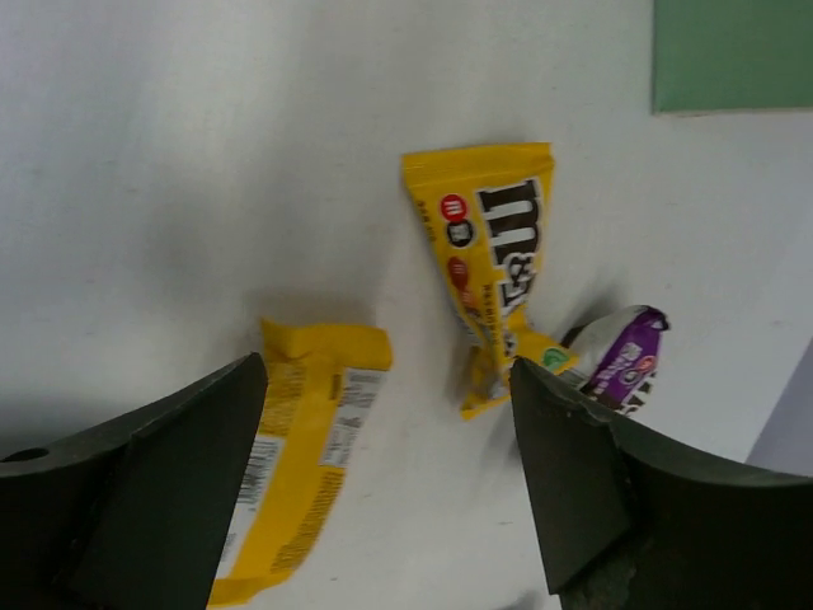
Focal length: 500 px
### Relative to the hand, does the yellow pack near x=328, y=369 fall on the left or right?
Left.

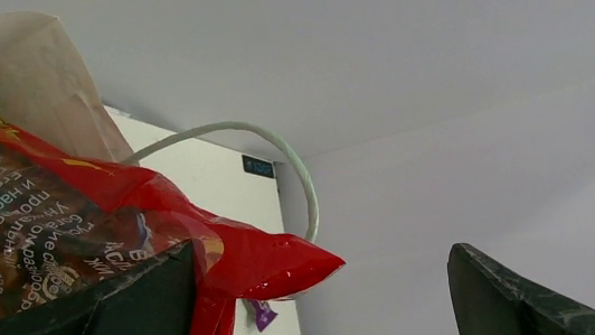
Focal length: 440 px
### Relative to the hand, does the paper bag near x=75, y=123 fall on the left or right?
Left.

